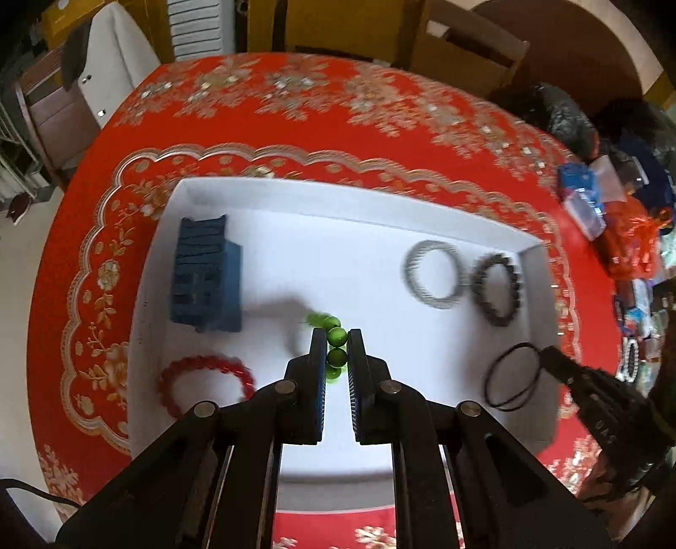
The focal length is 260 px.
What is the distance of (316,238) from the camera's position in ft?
0.635

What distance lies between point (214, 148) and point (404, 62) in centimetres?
67.6

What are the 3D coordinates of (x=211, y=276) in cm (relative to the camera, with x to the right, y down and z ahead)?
(-6.4, 0.0, 12.6)

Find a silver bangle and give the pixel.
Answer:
(432,275)

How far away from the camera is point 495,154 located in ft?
0.959

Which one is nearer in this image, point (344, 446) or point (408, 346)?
point (344, 446)

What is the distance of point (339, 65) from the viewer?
29.9 centimetres

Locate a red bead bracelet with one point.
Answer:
(207, 372)

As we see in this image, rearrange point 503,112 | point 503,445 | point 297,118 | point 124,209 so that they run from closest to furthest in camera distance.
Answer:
point 503,445, point 124,209, point 297,118, point 503,112

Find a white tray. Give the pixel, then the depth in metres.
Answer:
[262,192], 0.176 metres

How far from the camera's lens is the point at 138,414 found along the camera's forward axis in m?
0.109

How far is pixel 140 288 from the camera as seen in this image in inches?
5.01

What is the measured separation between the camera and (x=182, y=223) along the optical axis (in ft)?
0.432

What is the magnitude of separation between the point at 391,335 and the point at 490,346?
3.85 inches

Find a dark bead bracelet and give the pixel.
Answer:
(499,289)

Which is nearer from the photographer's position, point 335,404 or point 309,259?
point 335,404

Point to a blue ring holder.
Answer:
[207,275]

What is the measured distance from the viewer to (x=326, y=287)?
0.182m

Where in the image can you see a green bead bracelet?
(336, 335)

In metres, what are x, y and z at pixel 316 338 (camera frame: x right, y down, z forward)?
(-0.008, 0.027, 0.111)

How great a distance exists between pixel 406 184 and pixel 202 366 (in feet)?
0.752

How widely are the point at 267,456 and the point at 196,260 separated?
11.0 centimetres

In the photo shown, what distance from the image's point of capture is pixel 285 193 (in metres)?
0.178
